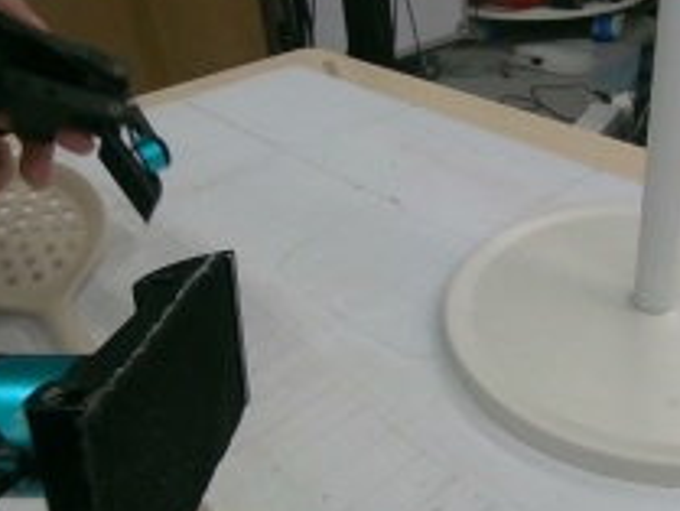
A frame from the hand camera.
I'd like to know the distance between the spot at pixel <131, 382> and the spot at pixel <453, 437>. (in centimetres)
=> 24.2 centimetres
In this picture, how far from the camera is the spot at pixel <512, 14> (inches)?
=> 114.4 inches
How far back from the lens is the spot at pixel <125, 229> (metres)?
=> 0.496 metres
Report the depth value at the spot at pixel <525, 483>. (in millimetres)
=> 269 millimetres
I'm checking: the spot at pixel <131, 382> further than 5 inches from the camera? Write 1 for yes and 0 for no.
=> 0
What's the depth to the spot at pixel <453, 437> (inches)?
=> 11.6 inches
